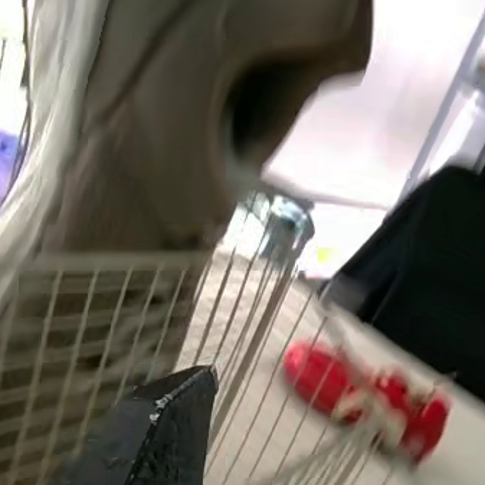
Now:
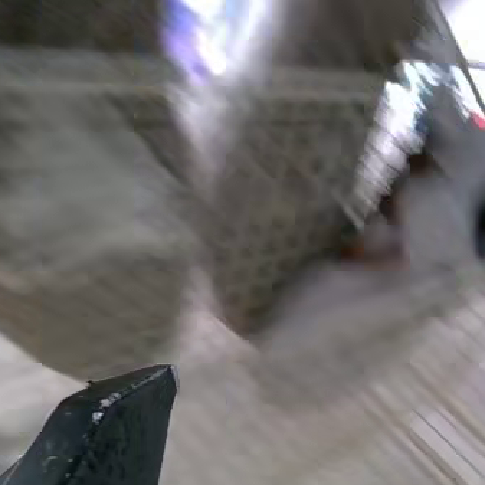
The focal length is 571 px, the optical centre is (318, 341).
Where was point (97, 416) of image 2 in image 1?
on the gripper
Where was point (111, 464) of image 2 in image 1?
on the gripper
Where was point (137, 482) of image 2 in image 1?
on the gripper
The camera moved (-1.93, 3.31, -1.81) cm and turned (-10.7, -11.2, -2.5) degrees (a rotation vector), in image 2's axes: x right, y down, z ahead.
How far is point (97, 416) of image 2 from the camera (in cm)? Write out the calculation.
Same point in image 1: it moves with the camera, so can't triangulate
Estimated depth ≈ 7.0 cm
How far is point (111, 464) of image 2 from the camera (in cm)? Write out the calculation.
Same point in image 1: it moves with the camera, so can't triangulate
Estimated depth ≈ 7.1 cm
